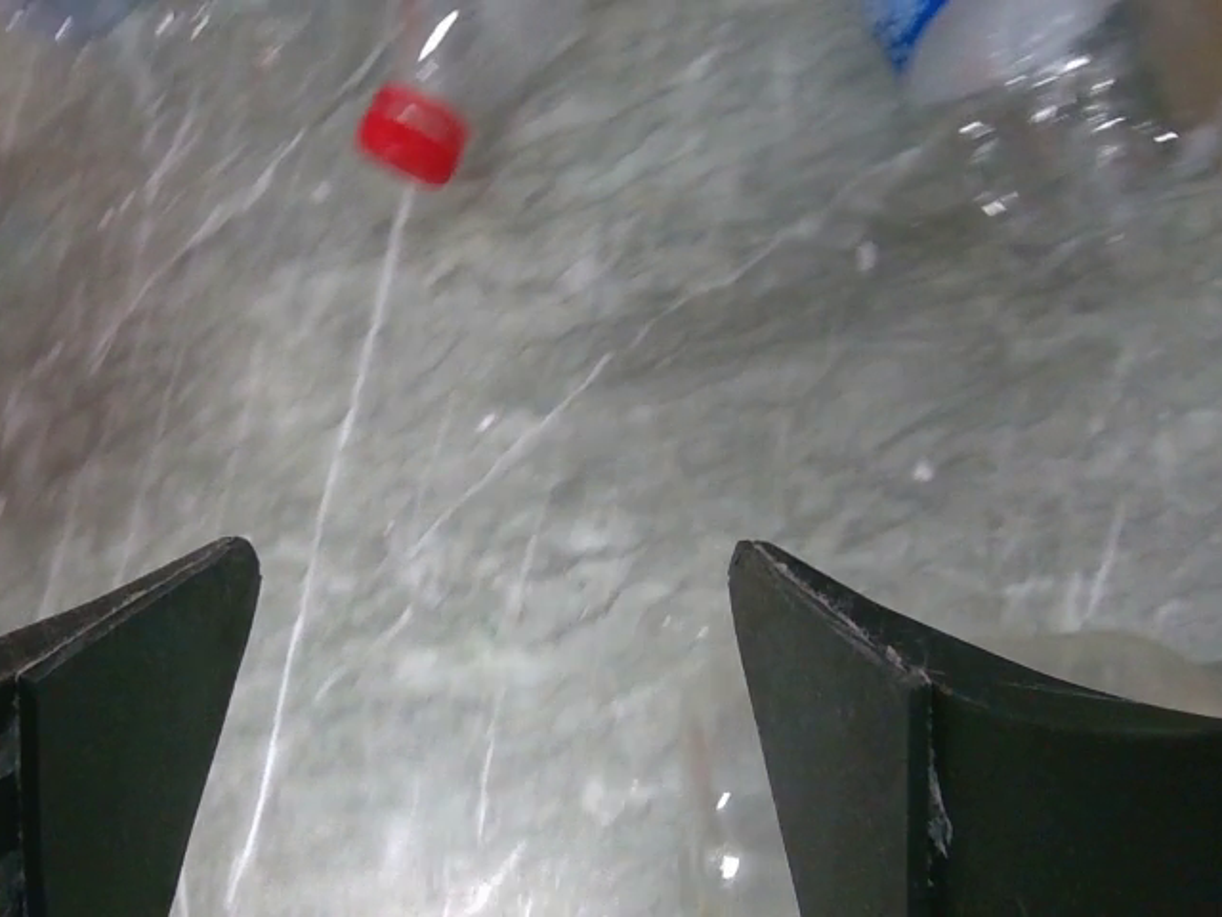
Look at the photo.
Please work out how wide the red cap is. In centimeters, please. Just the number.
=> 3.0
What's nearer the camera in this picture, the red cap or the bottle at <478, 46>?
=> red cap
